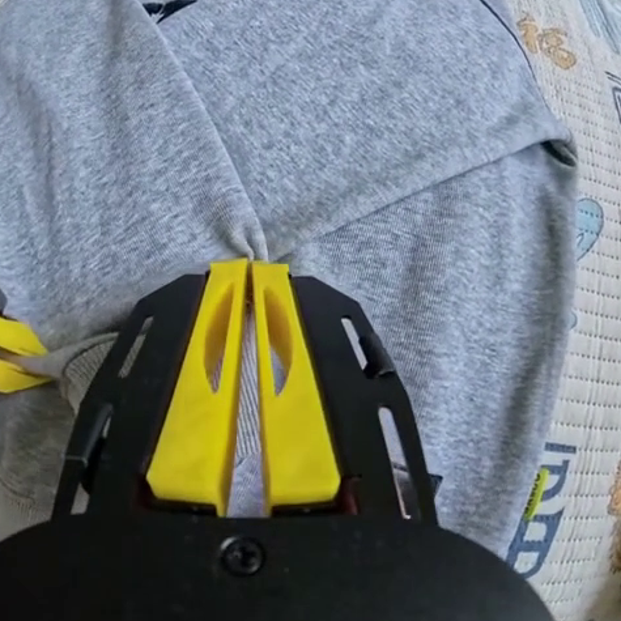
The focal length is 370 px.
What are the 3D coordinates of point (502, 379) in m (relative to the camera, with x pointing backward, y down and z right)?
(-0.177, 0.036, 0.098)

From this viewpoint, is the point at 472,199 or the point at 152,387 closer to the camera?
the point at 152,387

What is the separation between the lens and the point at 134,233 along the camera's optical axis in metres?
0.175

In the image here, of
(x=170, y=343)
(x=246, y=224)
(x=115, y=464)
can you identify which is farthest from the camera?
(x=246, y=224)

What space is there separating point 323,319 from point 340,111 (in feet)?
0.476

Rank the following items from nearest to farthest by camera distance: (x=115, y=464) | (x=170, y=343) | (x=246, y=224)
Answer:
1. (x=115, y=464)
2. (x=170, y=343)
3. (x=246, y=224)

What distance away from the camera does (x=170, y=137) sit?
18.2cm

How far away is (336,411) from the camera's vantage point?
3.00 inches

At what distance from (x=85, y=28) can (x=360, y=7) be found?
0.220 m

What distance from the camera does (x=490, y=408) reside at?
174mm

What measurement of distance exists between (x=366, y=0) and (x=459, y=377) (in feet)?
0.823

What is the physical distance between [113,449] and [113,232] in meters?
0.148

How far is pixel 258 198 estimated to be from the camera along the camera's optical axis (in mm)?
177

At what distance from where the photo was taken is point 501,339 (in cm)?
18.1

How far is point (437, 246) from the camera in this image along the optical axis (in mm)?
181

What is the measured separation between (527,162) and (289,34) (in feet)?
0.560

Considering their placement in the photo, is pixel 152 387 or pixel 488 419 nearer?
pixel 152 387

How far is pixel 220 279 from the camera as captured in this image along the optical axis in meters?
0.108

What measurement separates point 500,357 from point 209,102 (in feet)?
0.690

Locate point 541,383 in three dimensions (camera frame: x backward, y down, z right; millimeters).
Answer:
(-173, 39, 120)

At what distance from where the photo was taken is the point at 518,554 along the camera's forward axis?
166 millimetres

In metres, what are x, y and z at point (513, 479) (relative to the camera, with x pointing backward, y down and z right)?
(-0.162, 0.083, 0.102)
